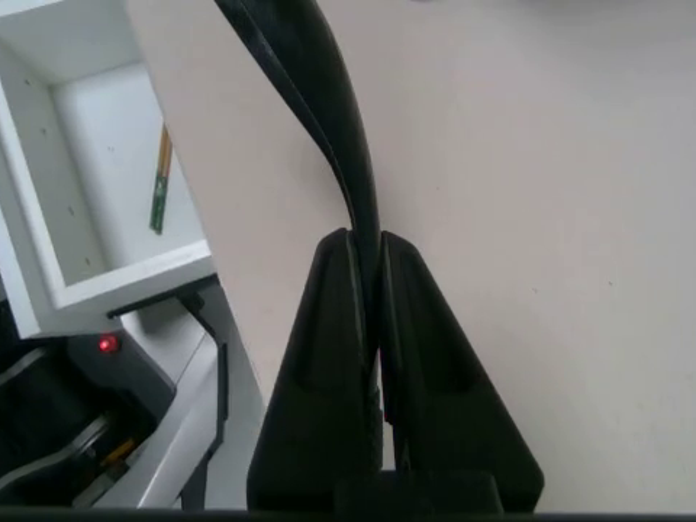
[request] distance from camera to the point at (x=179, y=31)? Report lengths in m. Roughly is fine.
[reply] 0.23 metres
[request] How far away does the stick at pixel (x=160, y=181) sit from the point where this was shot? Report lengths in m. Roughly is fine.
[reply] 0.61 metres
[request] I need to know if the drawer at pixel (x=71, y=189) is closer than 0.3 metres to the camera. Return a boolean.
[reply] False
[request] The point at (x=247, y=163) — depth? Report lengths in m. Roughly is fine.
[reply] 0.23 metres
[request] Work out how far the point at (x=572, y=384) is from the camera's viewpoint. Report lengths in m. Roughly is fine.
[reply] 0.25 metres
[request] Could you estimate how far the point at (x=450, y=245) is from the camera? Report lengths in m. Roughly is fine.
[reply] 0.25 metres
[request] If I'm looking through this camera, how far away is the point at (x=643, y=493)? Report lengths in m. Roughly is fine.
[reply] 0.26 metres
